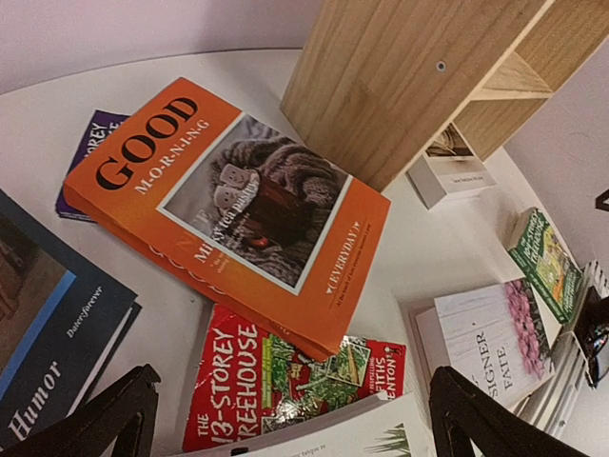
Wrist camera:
### Of the spot at pixel 504,220 and the spot at pixel 342,354, which has the smaller depth? Reply in plain English.
The spot at pixel 342,354, I think.

### What's the distance between the spot at pixel 533,242 and the spot at pixel 504,220? Reply in plain English.
I get 2.7 inches.

### Quick check: how far is the spot at pixel 291,207 from the spot at pixel 298,357? Reply in plain English.
Close to 5.3 inches.

### From the spot at pixel 342,354, how far is the spot at pixel 315,396? Reply in plain English.
approx 1.9 inches

### Quick one: depth of the spot at pixel 291,207? Reply in plain English.
Roughly 11.5 inches from the viewpoint.

### From the camera's point of view, which is nearer: the spot at pixel 533,242 or the spot at pixel 315,396? Reply in plain English.
It's the spot at pixel 315,396.

### For this image, is the spot at pixel 56,191 less than 30 inches away from the camera? (yes/no)
Yes.

